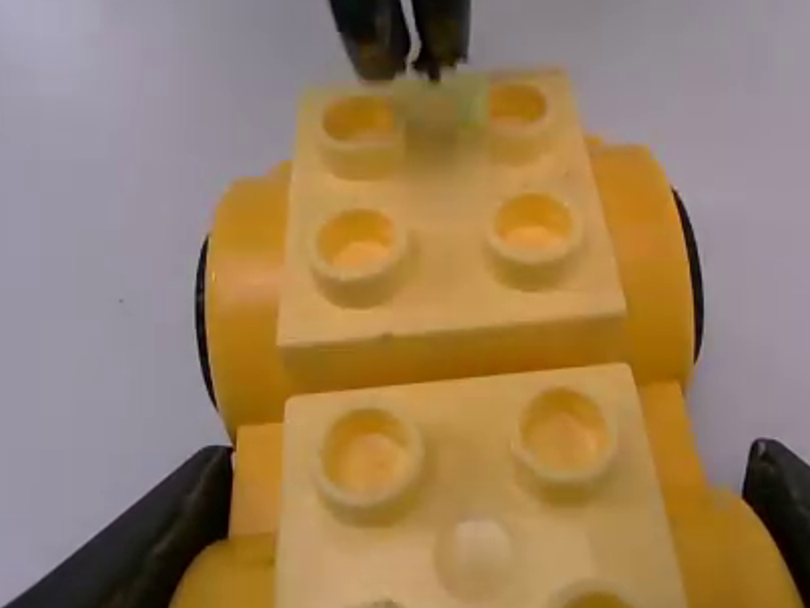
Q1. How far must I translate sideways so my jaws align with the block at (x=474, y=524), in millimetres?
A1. left: 2mm

